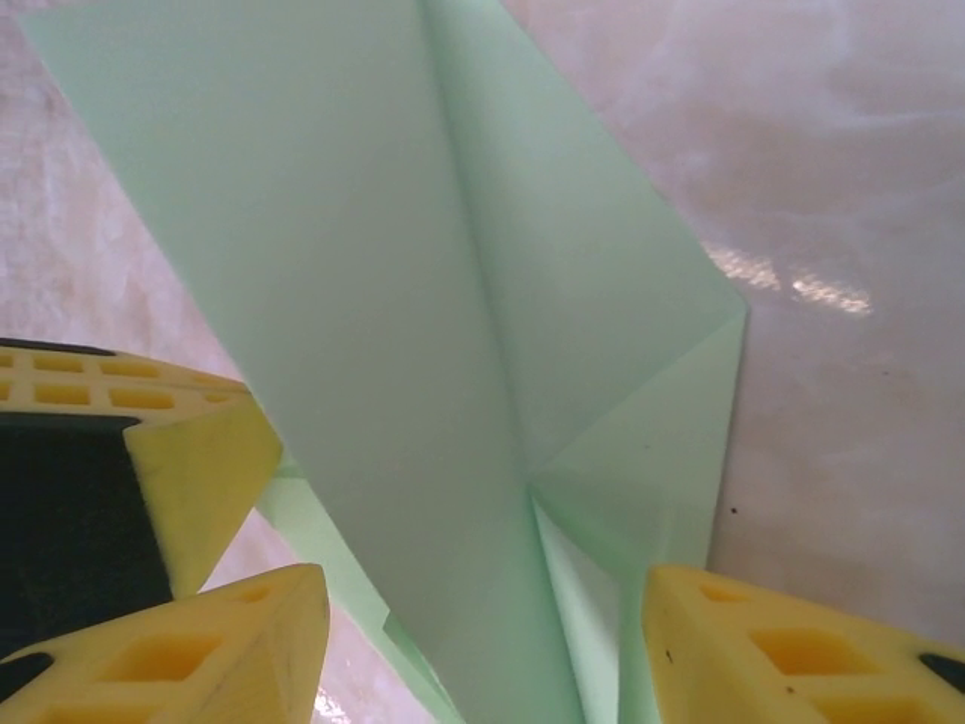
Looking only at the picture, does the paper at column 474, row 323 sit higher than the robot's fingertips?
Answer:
Yes.
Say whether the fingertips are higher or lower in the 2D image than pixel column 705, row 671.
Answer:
Higher.
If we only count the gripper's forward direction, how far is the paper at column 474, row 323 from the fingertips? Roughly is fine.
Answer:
5cm.
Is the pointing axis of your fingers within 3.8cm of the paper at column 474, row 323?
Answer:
Yes.
